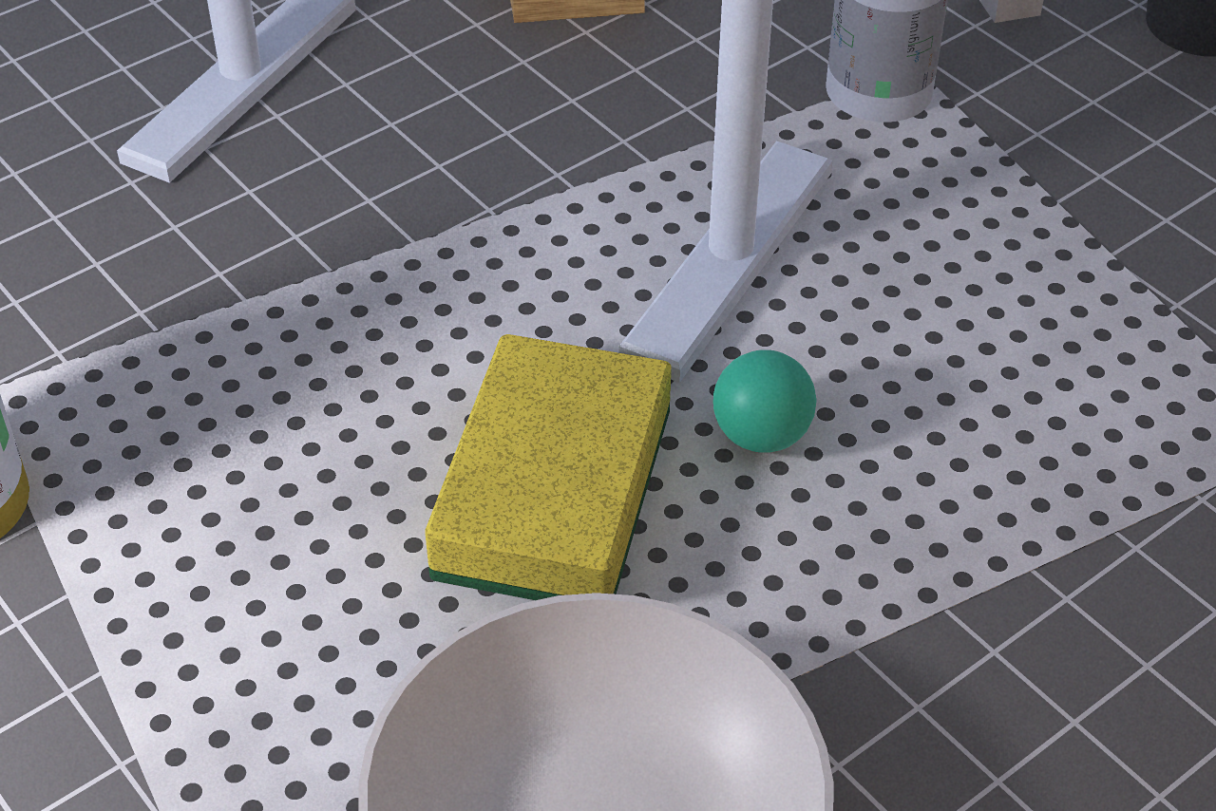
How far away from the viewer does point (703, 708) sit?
709 millimetres

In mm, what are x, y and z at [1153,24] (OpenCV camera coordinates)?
(285, -199, 1013)

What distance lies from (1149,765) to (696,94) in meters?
0.42

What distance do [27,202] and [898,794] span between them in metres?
0.50

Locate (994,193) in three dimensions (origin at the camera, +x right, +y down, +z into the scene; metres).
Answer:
(0.185, -0.102, 0.929)

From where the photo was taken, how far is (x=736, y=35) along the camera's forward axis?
2.586 ft

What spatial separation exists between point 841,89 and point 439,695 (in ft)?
1.36

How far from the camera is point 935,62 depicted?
95.5 cm

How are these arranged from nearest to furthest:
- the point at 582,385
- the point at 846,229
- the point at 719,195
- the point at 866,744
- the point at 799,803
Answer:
the point at 799,803 < the point at 866,744 < the point at 582,385 < the point at 719,195 < the point at 846,229

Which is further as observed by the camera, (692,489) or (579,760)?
(692,489)

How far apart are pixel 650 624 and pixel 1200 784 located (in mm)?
208

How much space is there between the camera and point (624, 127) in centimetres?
96.3

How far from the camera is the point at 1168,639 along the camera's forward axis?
75.0cm

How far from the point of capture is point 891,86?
3.114 ft

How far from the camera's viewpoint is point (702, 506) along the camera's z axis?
0.79 m

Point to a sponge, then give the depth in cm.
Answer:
(550, 471), 76.7 cm

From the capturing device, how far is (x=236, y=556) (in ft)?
2.54

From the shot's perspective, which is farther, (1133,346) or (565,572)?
(1133,346)
